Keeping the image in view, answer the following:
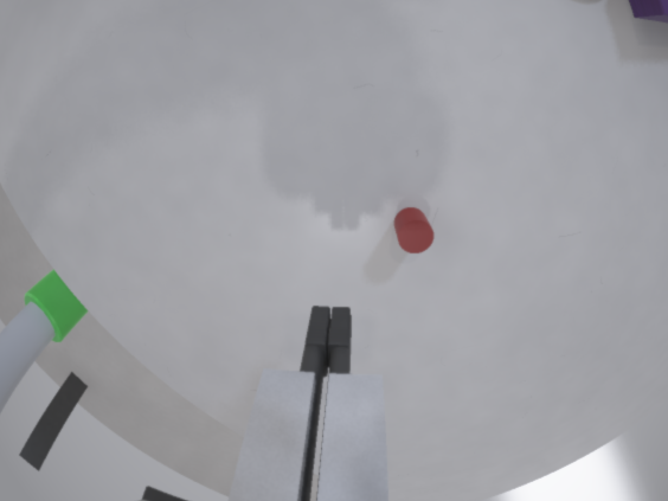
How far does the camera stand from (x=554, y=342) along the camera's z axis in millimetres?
231

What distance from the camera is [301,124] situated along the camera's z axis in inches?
6.42

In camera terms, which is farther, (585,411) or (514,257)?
(585,411)

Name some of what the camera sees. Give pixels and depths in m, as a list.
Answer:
- cylinder (413, 230): 0.165 m

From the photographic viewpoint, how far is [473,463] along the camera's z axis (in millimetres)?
379

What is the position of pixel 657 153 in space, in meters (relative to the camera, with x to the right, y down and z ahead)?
(0.278, -0.088, 0.130)

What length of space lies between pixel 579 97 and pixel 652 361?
1.578 feet

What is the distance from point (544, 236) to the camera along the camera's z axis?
18.1cm

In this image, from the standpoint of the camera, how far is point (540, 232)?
0.180 m

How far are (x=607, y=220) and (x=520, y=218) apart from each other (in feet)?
0.310

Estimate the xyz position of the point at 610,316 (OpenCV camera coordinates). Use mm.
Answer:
(300, 71, 212)

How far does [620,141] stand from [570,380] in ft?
0.969

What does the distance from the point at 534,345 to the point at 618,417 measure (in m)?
0.499

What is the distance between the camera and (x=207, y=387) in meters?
0.299

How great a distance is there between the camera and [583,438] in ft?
1.206

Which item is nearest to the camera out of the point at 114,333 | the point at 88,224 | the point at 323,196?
the point at 323,196

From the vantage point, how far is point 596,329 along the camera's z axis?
0.221m

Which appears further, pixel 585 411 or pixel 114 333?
pixel 585 411
